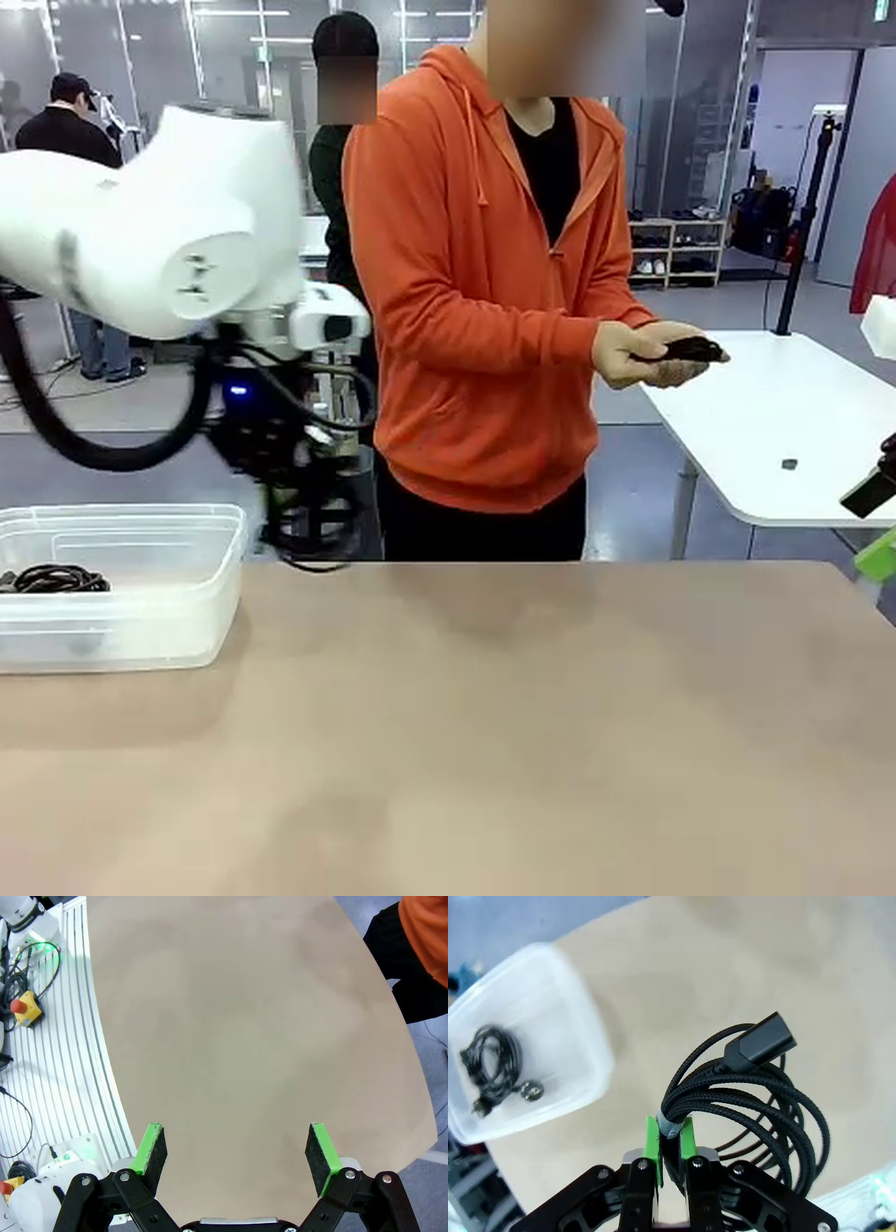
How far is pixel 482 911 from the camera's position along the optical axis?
1.183 meters

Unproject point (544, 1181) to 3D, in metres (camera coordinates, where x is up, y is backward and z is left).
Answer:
(-0.234, -0.447, 0.265)

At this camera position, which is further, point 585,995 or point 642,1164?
point 585,995

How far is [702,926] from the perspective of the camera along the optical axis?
1.087 feet

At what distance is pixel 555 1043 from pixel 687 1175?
0.346 m

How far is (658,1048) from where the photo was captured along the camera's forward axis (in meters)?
0.373

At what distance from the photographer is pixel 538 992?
0.353 metres

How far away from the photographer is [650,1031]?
0.369m

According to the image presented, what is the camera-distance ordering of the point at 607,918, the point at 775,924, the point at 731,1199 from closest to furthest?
1. the point at 731,1199
2. the point at 775,924
3. the point at 607,918

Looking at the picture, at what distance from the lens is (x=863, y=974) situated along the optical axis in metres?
0.315

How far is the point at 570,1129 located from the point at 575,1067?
0.388 ft

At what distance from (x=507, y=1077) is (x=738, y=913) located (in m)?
0.445

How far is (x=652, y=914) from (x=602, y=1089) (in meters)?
0.266

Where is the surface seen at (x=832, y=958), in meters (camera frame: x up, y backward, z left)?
(0.175, -0.318, -0.255)

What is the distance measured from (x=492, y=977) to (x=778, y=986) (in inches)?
15.85

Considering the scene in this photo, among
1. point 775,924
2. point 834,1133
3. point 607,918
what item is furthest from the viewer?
point 834,1133

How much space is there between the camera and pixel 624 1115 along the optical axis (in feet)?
1.307

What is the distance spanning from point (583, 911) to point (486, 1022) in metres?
1.114

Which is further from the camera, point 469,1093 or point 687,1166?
point 469,1093

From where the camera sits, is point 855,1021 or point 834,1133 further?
point 834,1133

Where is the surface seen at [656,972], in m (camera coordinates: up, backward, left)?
(0.141, -0.351, 0.021)

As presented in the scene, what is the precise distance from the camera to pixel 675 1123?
132 millimetres

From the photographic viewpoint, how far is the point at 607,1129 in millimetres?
406
